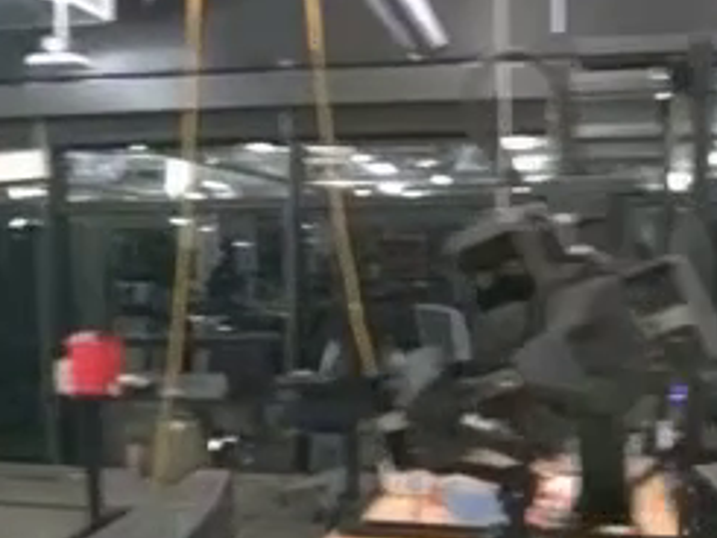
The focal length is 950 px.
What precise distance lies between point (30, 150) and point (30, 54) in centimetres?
49.4

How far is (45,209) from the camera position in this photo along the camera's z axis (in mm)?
5128

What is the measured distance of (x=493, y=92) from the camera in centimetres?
468.0

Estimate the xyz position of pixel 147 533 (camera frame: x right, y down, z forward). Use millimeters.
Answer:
(-19, 24, 84)

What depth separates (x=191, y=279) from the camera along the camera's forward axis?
500.1 centimetres

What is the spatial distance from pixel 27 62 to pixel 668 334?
5067mm

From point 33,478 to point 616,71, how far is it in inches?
153.29

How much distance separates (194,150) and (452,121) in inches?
52.82

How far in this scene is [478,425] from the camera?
1.551ft

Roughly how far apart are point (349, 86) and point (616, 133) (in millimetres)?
1327

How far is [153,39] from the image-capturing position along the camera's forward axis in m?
4.97

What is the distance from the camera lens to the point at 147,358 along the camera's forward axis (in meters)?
4.92

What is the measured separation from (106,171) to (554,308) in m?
4.83

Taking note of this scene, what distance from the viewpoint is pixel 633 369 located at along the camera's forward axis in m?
0.45

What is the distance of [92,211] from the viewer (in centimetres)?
507.5

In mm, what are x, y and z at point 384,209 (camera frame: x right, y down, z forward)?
(139, -297, 4867)

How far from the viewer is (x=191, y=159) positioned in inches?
197.29

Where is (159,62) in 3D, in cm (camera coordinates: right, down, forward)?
(-101.1, -104.4, 497.1)
